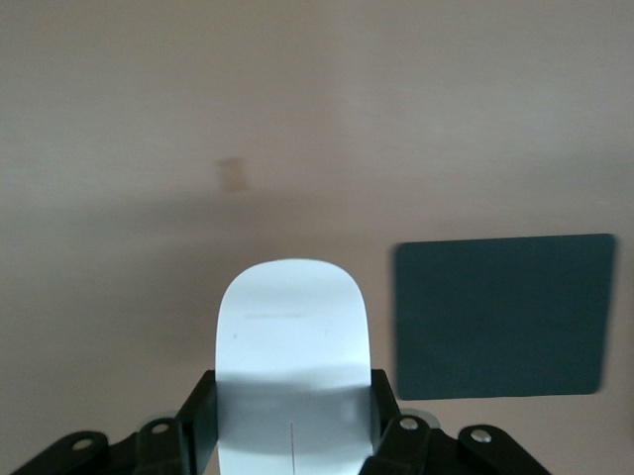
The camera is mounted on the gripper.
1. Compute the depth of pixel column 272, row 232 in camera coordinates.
353mm
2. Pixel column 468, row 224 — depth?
348mm
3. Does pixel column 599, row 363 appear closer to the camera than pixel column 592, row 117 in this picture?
no
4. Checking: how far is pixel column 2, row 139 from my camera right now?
340mm
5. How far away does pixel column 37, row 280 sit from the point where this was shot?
370mm
